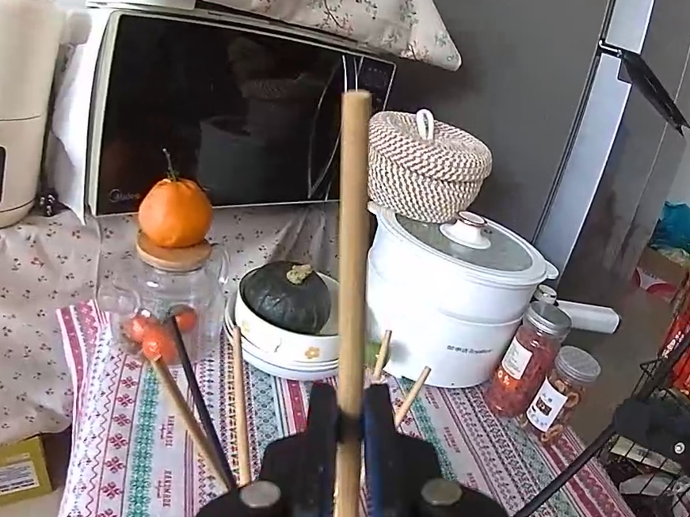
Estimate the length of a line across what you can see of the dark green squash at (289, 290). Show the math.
Actual size ≈ 7.2 cm
Endpoints: (273, 323), (302, 265)
Size in the image = √((302 - 273)² + (323 - 265)²) = 65 px
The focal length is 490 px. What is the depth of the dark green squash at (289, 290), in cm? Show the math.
Distance = focal length × actual size / size in the image = 490 × 7.2 / 65 = 54.3 cm
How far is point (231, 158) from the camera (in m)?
0.620
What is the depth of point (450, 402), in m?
0.586
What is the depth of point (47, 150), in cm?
53.5
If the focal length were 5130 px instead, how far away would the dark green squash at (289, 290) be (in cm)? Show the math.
Distance = focal length × actual size / size in the image = 5130 × 7.2 / 65 = 568.2 cm
